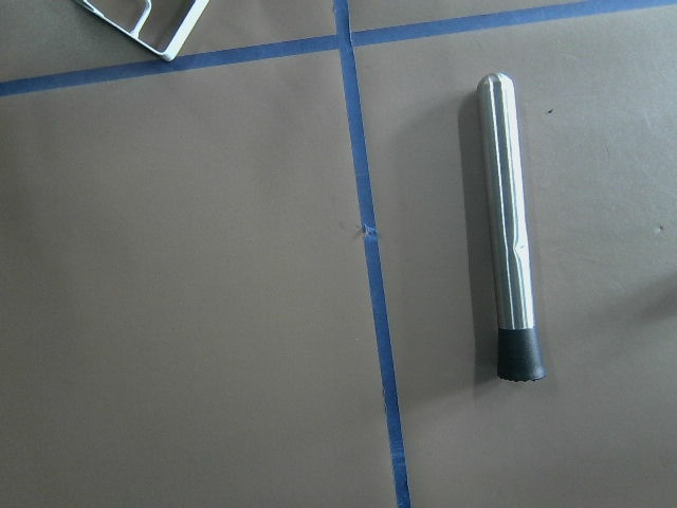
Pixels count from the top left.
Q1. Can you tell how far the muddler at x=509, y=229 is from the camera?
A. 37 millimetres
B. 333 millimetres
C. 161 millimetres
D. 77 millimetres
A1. B. 333 millimetres

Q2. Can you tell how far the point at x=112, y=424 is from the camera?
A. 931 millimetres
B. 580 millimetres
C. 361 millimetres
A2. C. 361 millimetres

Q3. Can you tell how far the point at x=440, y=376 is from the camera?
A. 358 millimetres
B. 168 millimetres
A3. A. 358 millimetres

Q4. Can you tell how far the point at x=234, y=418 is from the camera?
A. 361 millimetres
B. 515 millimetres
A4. A. 361 millimetres

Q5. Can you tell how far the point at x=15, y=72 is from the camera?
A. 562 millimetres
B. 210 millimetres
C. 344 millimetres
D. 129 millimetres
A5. C. 344 millimetres

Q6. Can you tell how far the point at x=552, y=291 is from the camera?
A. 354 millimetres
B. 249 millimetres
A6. A. 354 millimetres

